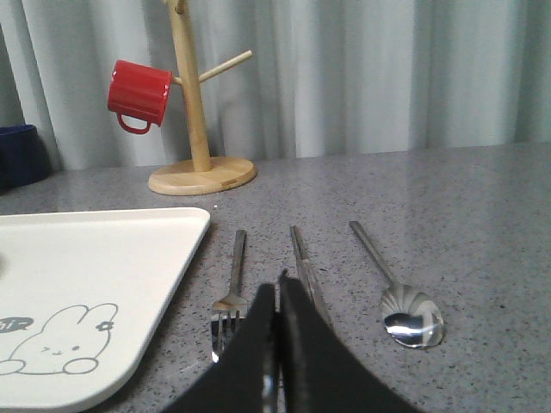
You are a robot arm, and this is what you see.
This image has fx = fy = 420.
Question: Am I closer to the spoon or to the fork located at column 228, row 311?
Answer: The fork

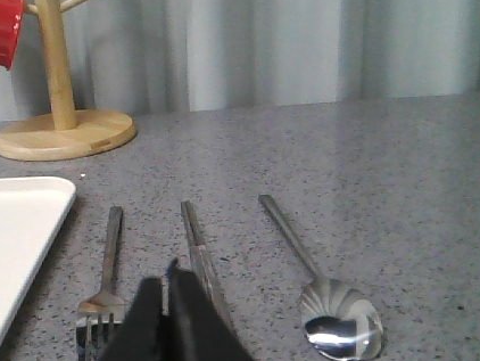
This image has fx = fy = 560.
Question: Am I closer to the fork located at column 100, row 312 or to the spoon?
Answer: The fork

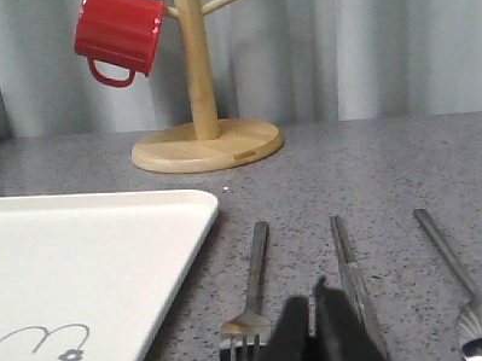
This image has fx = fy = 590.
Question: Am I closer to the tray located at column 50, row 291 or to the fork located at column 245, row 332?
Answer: The fork

